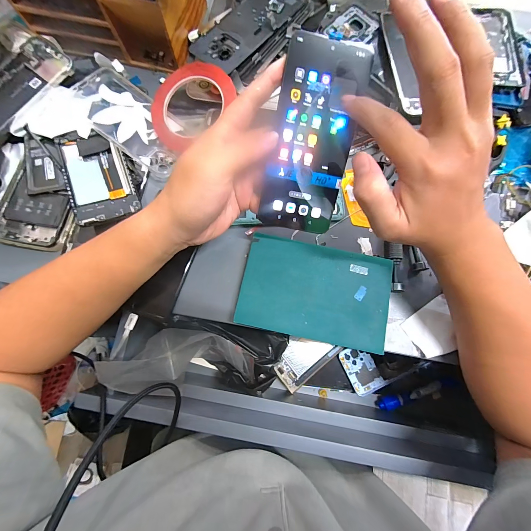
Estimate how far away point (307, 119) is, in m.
0.233
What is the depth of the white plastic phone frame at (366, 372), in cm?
42.1
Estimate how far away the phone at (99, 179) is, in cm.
30.9
